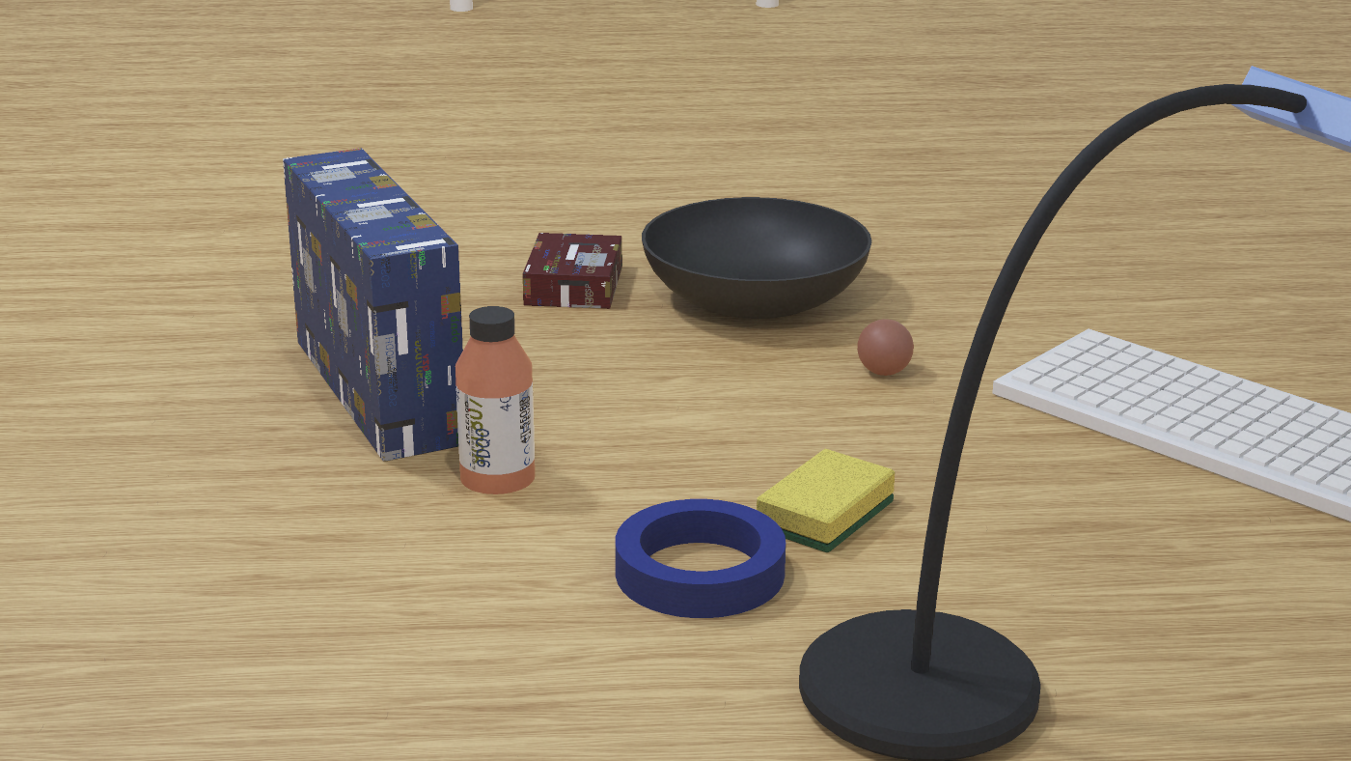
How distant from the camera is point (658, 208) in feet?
6.132

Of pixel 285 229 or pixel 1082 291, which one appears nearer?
pixel 1082 291

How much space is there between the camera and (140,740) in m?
1.113

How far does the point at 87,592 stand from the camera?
4.111 feet

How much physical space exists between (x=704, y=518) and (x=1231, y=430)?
39.6 cm

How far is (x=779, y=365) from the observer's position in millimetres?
1559

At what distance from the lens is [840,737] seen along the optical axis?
1.115 metres

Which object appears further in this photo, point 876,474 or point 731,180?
point 731,180

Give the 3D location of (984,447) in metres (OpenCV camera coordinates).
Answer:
(0.220, 0.048, 1.436)

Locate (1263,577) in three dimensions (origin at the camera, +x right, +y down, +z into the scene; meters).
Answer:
(0.371, 0.125, 1.276)

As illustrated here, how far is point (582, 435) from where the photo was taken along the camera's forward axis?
4.759ft

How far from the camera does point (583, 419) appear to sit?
1.473 meters

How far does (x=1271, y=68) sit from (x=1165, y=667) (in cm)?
127.9

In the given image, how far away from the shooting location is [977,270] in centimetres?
173.5

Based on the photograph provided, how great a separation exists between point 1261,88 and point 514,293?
73.4cm

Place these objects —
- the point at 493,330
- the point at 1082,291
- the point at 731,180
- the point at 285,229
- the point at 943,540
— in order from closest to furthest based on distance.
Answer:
the point at 943,540
the point at 493,330
the point at 1082,291
the point at 285,229
the point at 731,180

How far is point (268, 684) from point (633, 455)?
0.352 meters
